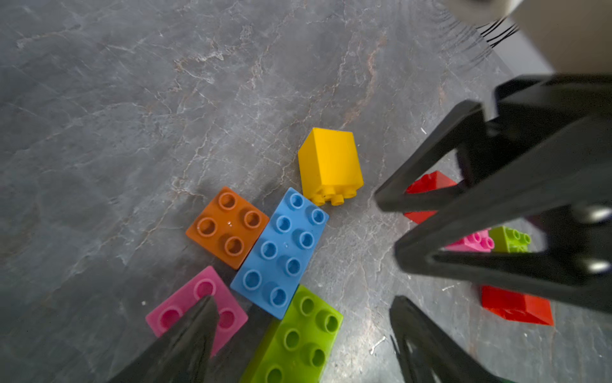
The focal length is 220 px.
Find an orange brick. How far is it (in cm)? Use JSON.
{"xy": [228, 227], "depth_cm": 11.5}
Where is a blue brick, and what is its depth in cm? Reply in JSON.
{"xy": [281, 251], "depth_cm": 12.1}
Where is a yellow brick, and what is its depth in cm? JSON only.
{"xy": [330, 161], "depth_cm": 14.0}
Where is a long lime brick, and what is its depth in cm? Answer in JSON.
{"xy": [297, 337], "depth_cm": 10.9}
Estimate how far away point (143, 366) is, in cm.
6.2
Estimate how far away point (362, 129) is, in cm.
20.8
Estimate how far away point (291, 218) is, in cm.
12.9
